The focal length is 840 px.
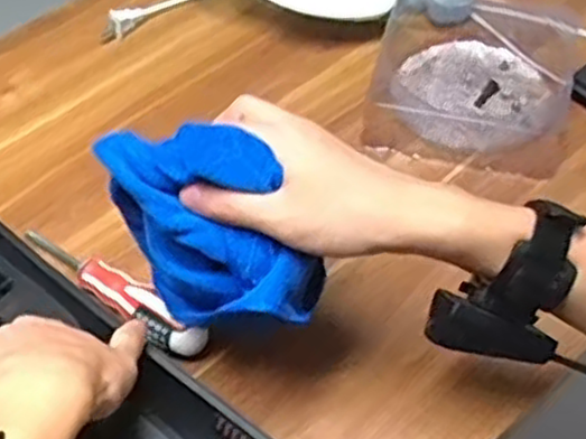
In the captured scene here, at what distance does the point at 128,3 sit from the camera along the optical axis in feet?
2.809

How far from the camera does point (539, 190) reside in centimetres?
69.7

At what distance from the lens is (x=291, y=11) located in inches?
31.26

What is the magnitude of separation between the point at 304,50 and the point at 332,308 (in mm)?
302

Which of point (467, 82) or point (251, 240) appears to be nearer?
point (251, 240)

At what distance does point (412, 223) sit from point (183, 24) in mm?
443

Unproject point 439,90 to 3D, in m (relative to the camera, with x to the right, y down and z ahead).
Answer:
(0.136, -0.120, 0.786)

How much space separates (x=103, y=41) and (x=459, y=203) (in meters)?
0.500

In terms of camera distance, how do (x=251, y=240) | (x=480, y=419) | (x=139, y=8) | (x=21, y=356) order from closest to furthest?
(x=21, y=356)
(x=251, y=240)
(x=480, y=419)
(x=139, y=8)

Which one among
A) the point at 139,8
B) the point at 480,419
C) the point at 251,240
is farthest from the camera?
the point at 139,8

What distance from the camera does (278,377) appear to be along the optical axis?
1.938 ft

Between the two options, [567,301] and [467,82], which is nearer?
[567,301]

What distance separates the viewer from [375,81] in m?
0.744

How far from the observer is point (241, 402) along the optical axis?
0.578 metres

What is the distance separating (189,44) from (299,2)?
114 mm

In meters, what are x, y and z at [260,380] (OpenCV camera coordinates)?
(-0.023, 0.113, 0.588)

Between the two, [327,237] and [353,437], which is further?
[353,437]

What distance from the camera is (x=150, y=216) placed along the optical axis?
466mm

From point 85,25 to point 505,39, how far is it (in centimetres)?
40.9

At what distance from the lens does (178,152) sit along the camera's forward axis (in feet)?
1.477

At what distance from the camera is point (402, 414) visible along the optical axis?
22.73 inches

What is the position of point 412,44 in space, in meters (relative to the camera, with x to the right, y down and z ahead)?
(0.115, -0.168, 0.816)

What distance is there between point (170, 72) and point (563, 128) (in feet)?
1.164
